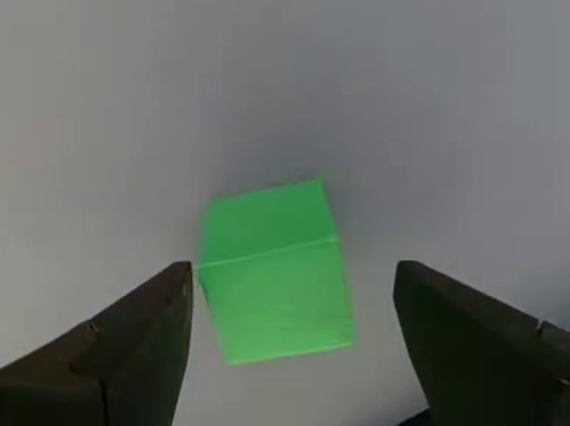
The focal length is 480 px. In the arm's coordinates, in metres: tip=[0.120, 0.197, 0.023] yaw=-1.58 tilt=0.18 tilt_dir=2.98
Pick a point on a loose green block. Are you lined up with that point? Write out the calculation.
Loose green block: pixel (276, 272)
Going straight down, the gripper lands at: (295, 277)
Offset right in the picture: about -0.004 m
Offset up in the picture: about 0.006 m
Picture right, in the arm's axes = (cos(yaw), sin(yaw)) = (cos(-1.58), sin(-1.58)) = (-0.009, -1.000)
Picture up, in the arm's axes = (-sin(yaw), cos(yaw)) = (1.000, -0.009)
Move = offset right * picture right + offset up * picture up = -0.004 * (-0.009, -1.000) + 0.006 * (1.000, -0.009) = (0.006, 0.004) m
Goal = tip + move = (0.120, 0.197) + (0.006, 0.004) = (0.126, 0.201) m
Distance to move = sqrt(0.006^2 + 0.004^2) = 0.007 m
Lined up (within 0.02 m)? 0.007 < 0.02, so yes
